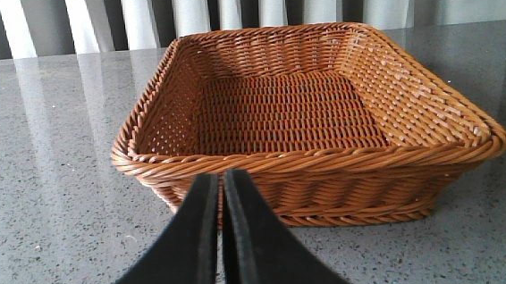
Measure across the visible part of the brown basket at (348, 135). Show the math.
Physical size ≈ 24.6 cm
Opposite edges: (123, 124), (498, 124)
Size in pixels = 498 - 123 = 375 px
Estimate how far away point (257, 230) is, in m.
0.080
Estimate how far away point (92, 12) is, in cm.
76.3
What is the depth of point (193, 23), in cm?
78.2
